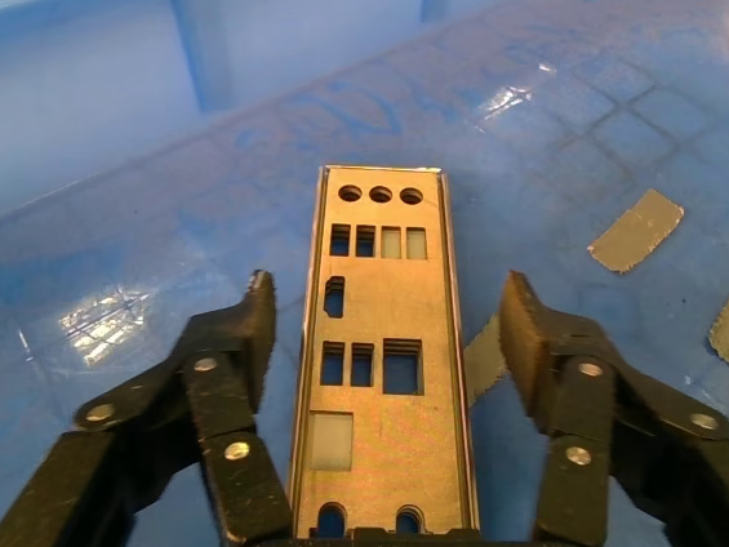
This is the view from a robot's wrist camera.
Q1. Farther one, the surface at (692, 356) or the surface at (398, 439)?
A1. the surface at (692, 356)

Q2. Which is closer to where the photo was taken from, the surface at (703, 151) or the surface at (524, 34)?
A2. the surface at (703, 151)

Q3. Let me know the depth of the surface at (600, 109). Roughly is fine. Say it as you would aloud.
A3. twenty-seven centimetres

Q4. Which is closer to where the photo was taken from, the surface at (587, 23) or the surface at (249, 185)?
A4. the surface at (249, 185)

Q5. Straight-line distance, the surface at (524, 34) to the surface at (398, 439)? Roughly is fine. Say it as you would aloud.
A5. twenty-four centimetres

